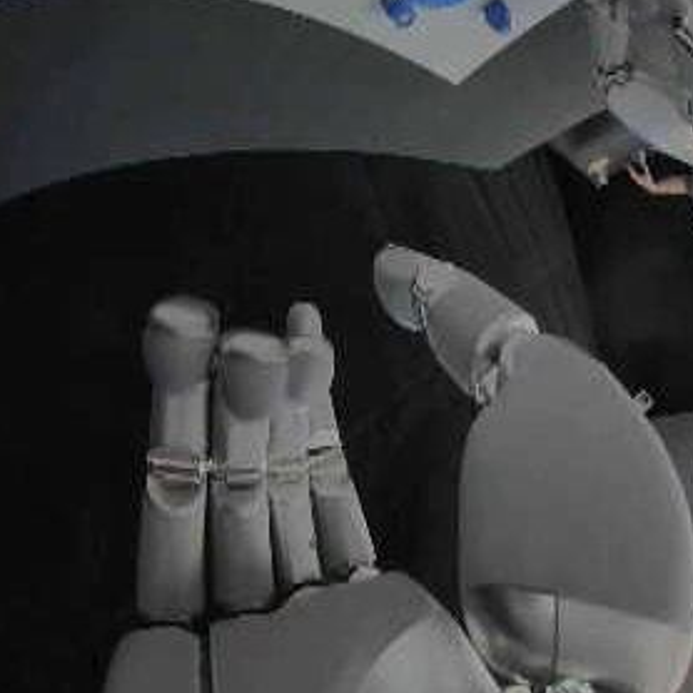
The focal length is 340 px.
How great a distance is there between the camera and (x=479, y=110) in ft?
1.39

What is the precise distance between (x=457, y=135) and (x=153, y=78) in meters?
0.45

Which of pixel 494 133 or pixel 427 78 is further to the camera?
pixel 494 133

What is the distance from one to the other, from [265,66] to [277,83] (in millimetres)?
25

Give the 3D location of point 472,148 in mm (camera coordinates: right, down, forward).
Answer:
(230, -304, 566)

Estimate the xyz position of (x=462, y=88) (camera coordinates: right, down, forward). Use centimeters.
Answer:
(13.4, -25.5, 35.0)

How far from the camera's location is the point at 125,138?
209mm

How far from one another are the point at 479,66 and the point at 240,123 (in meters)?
0.26

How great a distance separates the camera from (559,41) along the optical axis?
281 millimetres

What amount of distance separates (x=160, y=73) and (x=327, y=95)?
0.16 metres

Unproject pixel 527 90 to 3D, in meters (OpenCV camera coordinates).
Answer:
(0.253, -0.305, 0.393)

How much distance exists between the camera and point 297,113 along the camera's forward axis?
0.969 ft

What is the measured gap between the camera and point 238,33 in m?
0.18

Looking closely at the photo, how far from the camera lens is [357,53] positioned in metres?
0.24

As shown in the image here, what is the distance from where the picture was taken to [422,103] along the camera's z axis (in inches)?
14.15

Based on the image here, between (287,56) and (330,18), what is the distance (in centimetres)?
4.1

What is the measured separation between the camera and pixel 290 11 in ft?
0.59

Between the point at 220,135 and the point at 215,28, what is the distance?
109 mm

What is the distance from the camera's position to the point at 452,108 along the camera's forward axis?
392 millimetres
